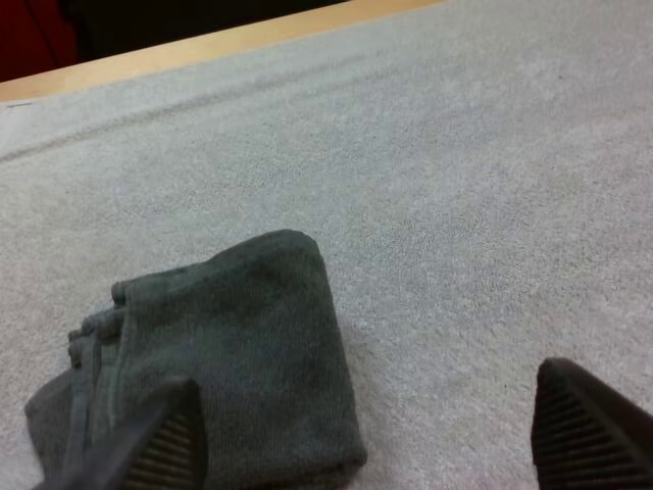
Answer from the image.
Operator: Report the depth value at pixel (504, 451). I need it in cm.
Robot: 28.3 cm
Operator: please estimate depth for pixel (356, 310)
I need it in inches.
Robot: 13.7 in
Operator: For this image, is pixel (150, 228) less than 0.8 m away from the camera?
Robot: yes
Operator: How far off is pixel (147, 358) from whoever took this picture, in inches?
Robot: 12.0 in
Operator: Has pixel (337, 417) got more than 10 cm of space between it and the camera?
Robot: yes
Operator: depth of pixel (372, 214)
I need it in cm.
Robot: 39.8 cm
